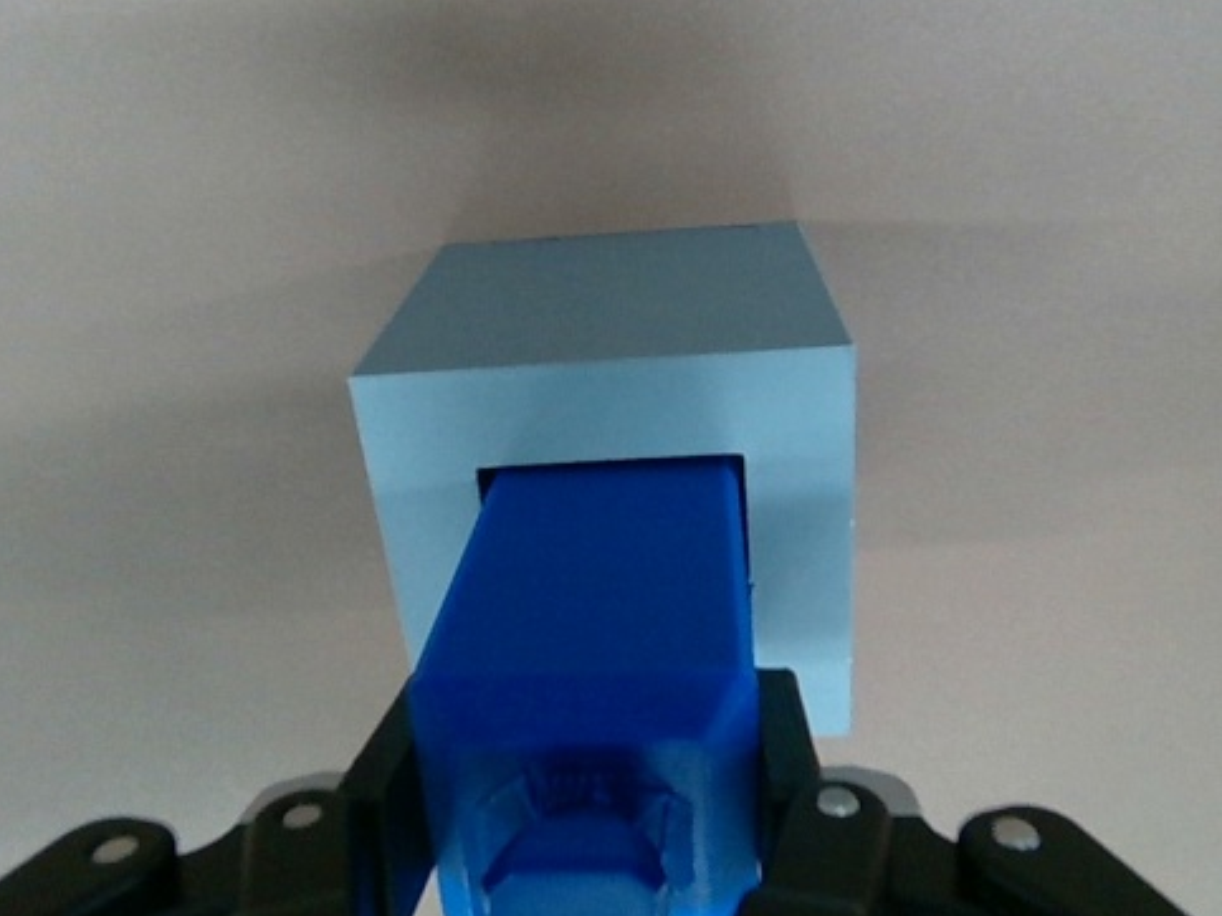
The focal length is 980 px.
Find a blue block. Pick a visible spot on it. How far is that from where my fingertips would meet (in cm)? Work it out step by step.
Where the fingertips would meet: pixel (608, 693), depth: about 15.5 cm
Blue block: pixel (583, 687), depth: about 12.8 cm
Ahead = object depth - fingertip depth = 12.8 - 15.5 = -2.7 cm
Right of the fingertips: about -0.2 cm
Down from the fingertips: about -1.0 cm
Total distance = sqrt(ahead^2 + right^2 + down^2) = sqrt((-2.7)^2 + (-0.2)^2 + (-1.0)^2) = 2.9 cm
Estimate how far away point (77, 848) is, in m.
0.098
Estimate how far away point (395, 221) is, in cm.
24.6
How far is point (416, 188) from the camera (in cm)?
24.3
